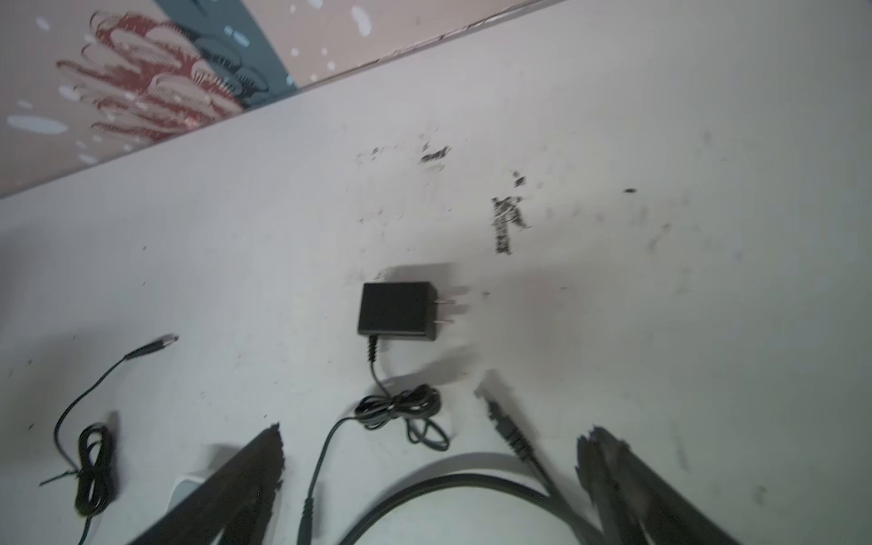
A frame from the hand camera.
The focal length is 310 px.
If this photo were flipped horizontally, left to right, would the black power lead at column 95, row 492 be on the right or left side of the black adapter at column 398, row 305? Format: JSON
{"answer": "right"}
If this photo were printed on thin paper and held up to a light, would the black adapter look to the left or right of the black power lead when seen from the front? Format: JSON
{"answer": "right"}
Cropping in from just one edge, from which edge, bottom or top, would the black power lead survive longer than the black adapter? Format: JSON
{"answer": "top"}
